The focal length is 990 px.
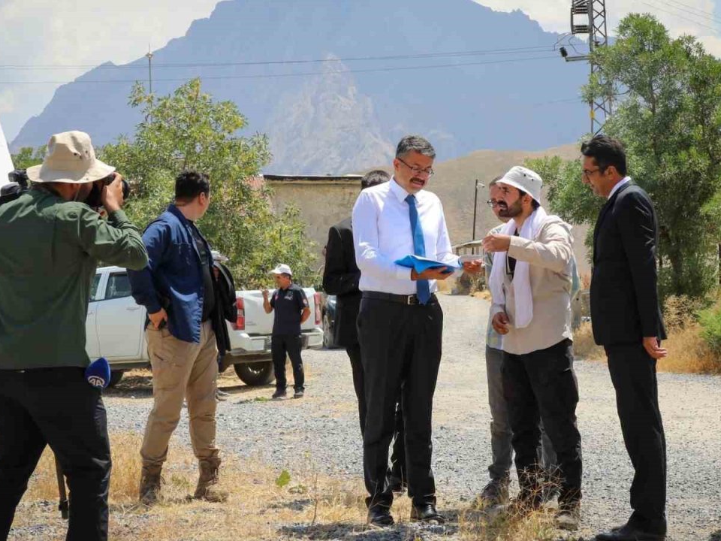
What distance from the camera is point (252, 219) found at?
2410cm

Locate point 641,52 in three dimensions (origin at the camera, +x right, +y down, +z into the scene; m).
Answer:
(7.08, -5.48, 24.62)

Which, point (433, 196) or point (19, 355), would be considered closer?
point (19, 355)

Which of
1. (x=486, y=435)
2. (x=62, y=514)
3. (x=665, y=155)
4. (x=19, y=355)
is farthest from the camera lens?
(x=665, y=155)

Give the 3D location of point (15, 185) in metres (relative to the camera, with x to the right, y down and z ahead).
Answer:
(-1.79, -0.44, 5.16)

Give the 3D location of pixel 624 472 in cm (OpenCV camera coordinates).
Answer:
(212, 162, 785)

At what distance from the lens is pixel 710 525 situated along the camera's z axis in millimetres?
5867

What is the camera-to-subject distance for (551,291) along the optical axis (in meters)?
5.85

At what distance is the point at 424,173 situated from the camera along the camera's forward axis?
5878mm

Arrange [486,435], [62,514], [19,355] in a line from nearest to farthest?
[19,355], [62,514], [486,435]

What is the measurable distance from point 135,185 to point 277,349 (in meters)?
10.7

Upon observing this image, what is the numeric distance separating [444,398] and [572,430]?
8844 mm

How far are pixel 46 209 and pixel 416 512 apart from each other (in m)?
2.82

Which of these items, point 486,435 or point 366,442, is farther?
point 486,435

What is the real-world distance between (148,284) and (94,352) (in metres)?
9.83

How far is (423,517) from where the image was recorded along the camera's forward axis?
575 cm

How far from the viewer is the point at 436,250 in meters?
5.94

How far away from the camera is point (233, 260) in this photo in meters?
23.5

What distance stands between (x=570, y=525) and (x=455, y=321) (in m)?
30.2

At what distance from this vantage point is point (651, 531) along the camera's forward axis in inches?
205

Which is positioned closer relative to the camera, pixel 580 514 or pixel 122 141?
pixel 580 514

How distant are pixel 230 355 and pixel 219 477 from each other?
8.55 m

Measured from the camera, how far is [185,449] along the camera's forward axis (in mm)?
9388
